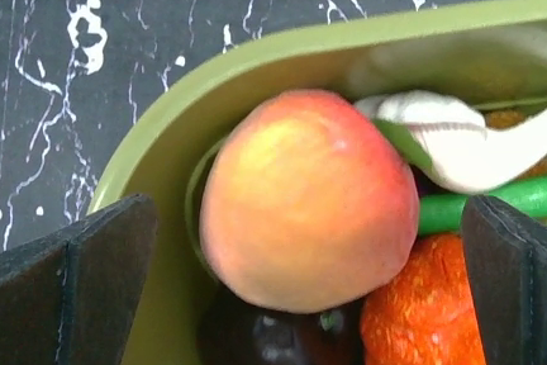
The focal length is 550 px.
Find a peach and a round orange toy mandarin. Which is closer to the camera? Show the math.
Peach: at (308, 217), depth ≈ 15.6 cm
Round orange toy mandarin: at (424, 354), depth ≈ 19.6 cm
Compare the depths: 15.6 < 19.6
Closer: peach
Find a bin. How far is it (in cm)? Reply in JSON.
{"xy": [499, 52], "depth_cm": 17.6}
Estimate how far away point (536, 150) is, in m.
0.21
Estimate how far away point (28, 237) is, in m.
0.33
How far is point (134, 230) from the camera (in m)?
0.13
